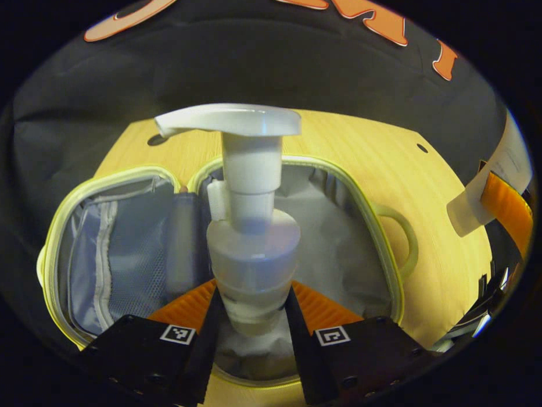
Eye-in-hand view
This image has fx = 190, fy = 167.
Q1. quick q: the white pump bottle @ x=252, y=226 farther from cam than the pale wooden table @ x=395, y=162? Reply YES or NO.
A1. NO

Q2. quick q: the spot at x=329, y=115 farther from cam than the spot at x=365, y=239? Reply YES or NO.
A2. YES

Q3. quick q: the spot at x=186, y=275 farther from cam than the spot at x=320, y=297? Reply YES or NO.
A3. YES

Q4. quick q: the spot at x=347, y=188 farther from cam than the spot at x=112, y=281? Reply YES or NO.
A4. YES

Q5. How far is the white pump bottle @ x=252, y=226 away from the pale wooden table @ x=395, y=162, in cm? Roughly is fine.
A5. 50

Q6. How far is the spot at x=186, y=275 to the spot at x=310, y=324, in cm? Roughly is fine.
A6. 11

Q7. What's the range from the camera to the spot at x=310, y=324, in cm? Roughly is fine.
A7. 8

